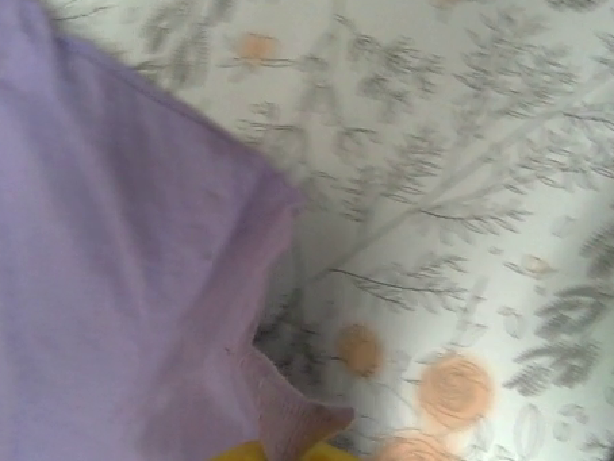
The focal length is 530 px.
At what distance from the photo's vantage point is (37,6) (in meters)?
0.25

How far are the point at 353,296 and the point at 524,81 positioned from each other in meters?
0.10

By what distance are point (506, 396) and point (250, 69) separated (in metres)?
0.17

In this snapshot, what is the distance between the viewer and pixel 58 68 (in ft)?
0.82

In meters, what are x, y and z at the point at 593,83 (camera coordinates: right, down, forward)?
(0.100, -0.051, 0.194)

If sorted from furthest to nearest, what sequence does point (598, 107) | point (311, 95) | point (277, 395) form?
1. point (311, 95)
2. point (598, 107)
3. point (277, 395)

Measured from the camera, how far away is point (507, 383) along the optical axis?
0.656ft

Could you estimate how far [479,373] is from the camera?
0.664ft

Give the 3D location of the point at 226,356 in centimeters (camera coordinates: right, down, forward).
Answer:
(-3.2, 5.0, 20.7)

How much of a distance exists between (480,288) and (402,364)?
1.66 inches

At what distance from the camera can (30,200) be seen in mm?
253

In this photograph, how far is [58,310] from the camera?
249mm

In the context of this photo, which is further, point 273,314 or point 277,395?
point 273,314

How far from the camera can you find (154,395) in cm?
22.7

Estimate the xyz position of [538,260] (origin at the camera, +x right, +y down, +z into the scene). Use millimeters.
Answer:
(84, 11, 198)

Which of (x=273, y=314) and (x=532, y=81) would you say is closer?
(x=532, y=81)

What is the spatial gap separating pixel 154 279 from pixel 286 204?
2.76 inches

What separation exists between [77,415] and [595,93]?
0.850 ft

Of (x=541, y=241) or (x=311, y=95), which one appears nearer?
(x=541, y=241)

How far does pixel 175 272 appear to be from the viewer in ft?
0.76

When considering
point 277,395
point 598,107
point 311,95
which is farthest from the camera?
point 311,95

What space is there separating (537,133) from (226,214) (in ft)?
0.41

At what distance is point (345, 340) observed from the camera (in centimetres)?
21.5
